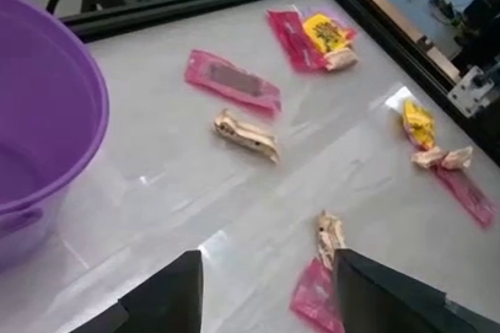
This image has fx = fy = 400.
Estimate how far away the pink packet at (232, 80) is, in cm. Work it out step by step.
Actual span ≈ 11.2 cm
Edges: (188, 63), (279, 99)
Span in the image = √((279 − 188)² + (99 − 63)²) = 98 px
Distance from the camera = focal length × actual span / span in the image = 400 × 11.2 / 98 = 45.7 cm
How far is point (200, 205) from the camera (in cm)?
34.7
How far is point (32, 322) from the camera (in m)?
0.25
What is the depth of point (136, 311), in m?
0.07
